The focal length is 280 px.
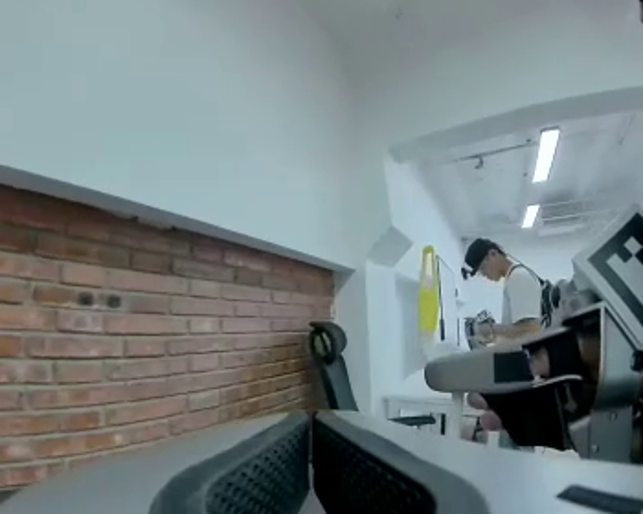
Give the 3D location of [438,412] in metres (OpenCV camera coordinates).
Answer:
(0.580, 0.754, 1.190)

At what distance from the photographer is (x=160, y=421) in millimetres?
623

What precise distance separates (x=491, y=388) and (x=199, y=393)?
83.8 cm

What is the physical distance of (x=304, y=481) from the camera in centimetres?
9.1

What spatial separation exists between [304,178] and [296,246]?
0.321 meters

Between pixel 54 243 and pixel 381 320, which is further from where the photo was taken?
pixel 381 320

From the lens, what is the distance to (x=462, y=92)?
1.366 metres

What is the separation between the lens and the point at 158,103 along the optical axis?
0.632 m

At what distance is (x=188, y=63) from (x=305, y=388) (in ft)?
4.395

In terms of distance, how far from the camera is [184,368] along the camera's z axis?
2.389ft

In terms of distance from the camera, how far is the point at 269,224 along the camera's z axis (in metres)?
0.948

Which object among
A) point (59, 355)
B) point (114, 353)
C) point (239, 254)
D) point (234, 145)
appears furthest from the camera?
point (239, 254)

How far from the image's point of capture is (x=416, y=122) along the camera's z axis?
149.2 cm

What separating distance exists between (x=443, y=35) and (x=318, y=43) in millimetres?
808

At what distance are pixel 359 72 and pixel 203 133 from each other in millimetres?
1525

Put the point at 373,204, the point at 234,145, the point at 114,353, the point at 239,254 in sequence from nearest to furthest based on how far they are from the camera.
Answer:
the point at 114,353 → the point at 234,145 → the point at 239,254 → the point at 373,204

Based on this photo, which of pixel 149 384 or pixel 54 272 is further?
pixel 149 384

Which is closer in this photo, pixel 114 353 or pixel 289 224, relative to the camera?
pixel 114 353

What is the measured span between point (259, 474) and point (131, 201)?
669 millimetres

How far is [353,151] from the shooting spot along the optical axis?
158.2 centimetres

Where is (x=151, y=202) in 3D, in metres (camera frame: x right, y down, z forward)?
(-0.406, -0.135, 0.597)

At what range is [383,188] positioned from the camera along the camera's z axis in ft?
4.688

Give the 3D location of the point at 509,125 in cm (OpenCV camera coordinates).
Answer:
(105.4, -74.6, 132.9)
